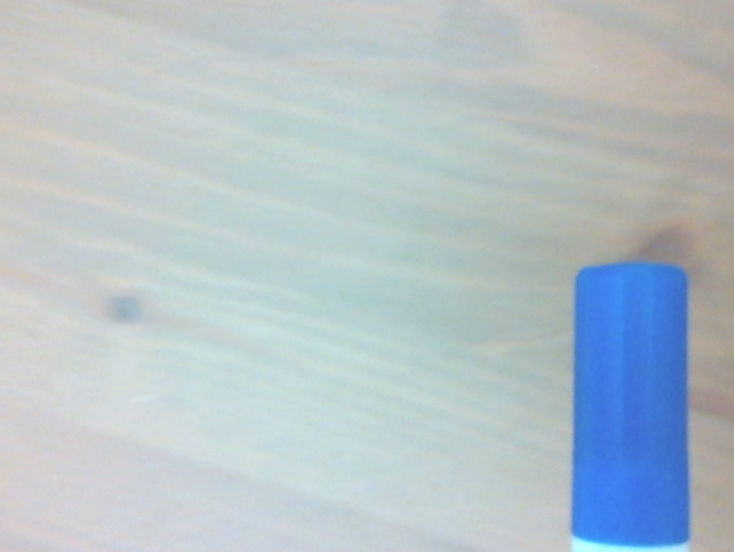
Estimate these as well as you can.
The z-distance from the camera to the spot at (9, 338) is 23.5 centimeters.
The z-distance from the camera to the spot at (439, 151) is 21.0 centimeters.
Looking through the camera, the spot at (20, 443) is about 24.2 centimeters away.
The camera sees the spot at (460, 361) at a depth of 21.9 centimeters.
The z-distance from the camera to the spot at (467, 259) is 21.4 centimeters.
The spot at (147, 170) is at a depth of 22.1 centimeters.
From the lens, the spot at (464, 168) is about 21.0 centimeters away.
